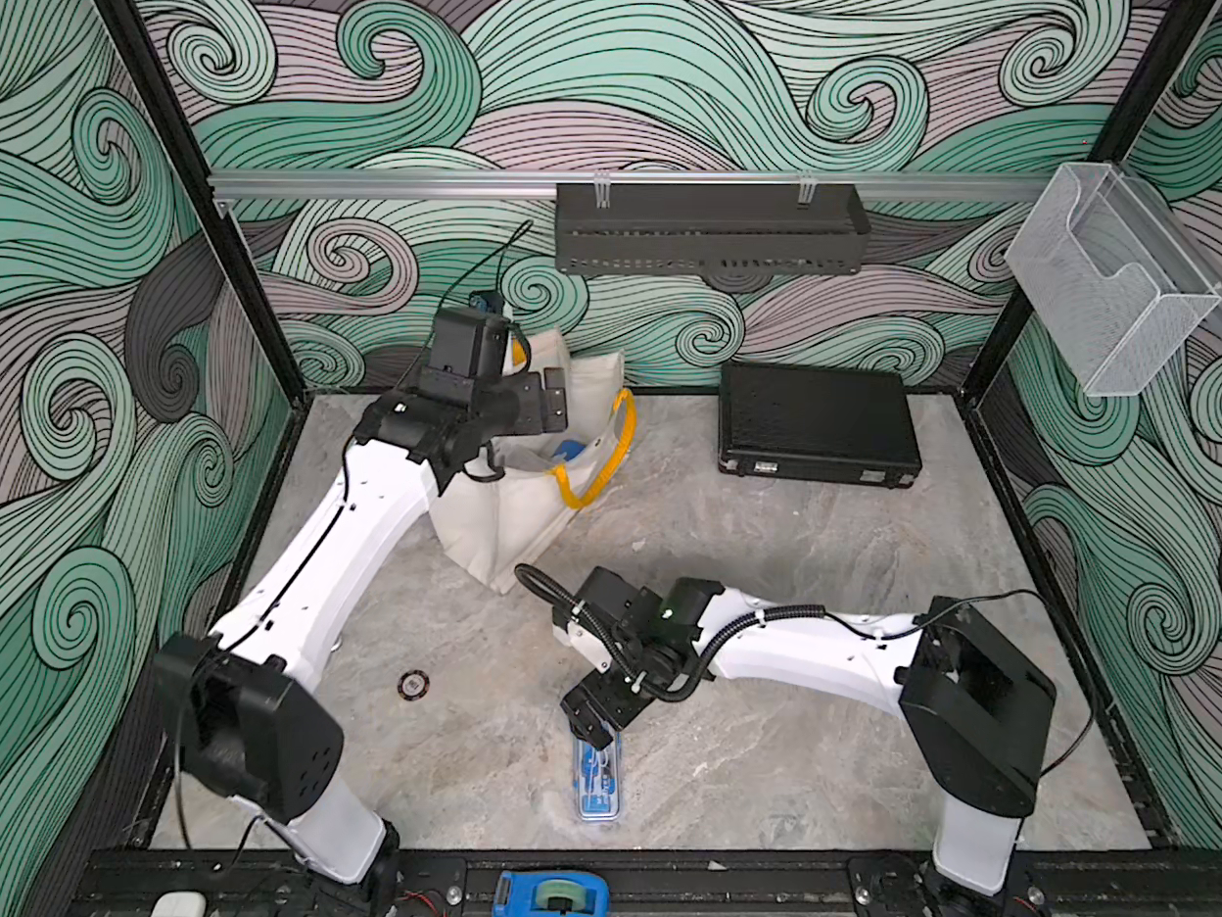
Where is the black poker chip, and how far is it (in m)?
(414, 685), 0.900 m
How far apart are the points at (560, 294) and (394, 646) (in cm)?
58.6
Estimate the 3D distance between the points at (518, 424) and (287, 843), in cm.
40.6
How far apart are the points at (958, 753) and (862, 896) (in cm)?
38.7
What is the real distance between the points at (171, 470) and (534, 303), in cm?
56.8
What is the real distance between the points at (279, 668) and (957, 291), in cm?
110.2
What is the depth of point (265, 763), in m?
0.438
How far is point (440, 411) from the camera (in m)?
0.563
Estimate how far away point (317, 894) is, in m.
0.687
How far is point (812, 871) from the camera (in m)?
0.780
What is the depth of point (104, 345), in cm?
80.7
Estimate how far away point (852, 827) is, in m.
0.796
